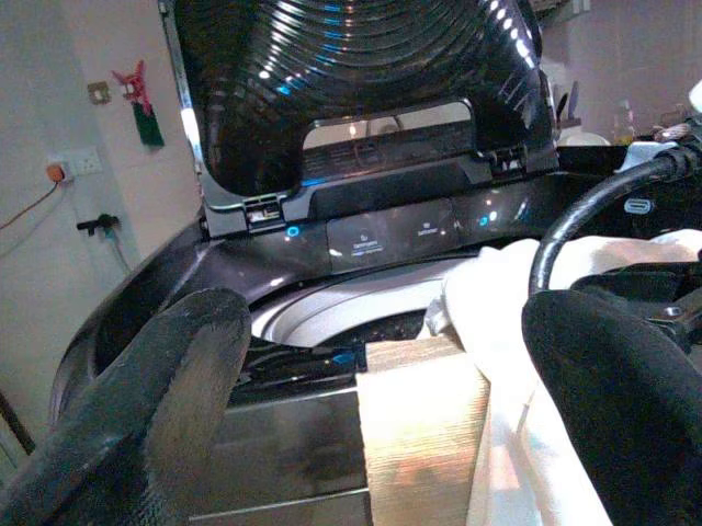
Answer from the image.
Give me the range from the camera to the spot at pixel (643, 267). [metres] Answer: The spot at pixel (643, 267) sits about 0.18 m away.
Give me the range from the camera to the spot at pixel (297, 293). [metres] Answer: The spot at pixel (297, 293) sits about 0.60 m away.
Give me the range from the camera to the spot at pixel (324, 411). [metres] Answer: The spot at pixel (324, 411) sits about 0.20 m away.
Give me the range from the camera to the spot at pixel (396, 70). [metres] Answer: The spot at pixel (396, 70) sits about 0.51 m away.
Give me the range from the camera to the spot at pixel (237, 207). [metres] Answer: The spot at pixel (237, 207) sits about 0.55 m away.
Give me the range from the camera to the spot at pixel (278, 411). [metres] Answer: The spot at pixel (278, 411) sits about 0.20 m away.
